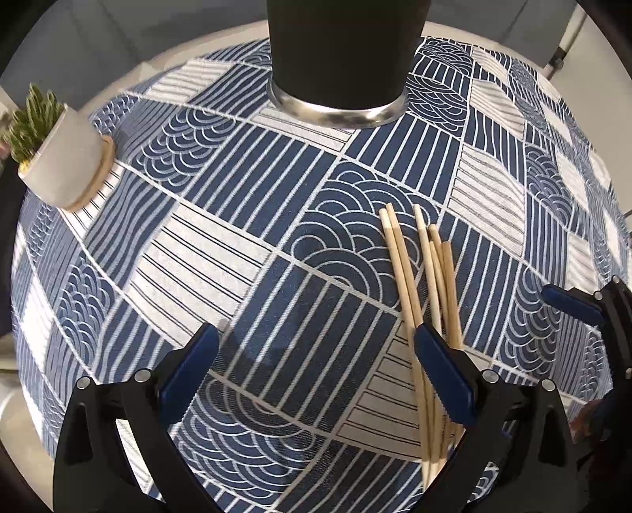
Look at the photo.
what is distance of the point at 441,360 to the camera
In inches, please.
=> 3.0
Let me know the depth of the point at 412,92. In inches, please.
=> 5.8
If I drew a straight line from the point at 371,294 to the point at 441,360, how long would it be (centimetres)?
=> 4.2
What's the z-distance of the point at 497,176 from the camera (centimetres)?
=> 12.7
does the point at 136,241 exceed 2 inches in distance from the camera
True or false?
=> true
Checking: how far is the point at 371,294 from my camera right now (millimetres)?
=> 103
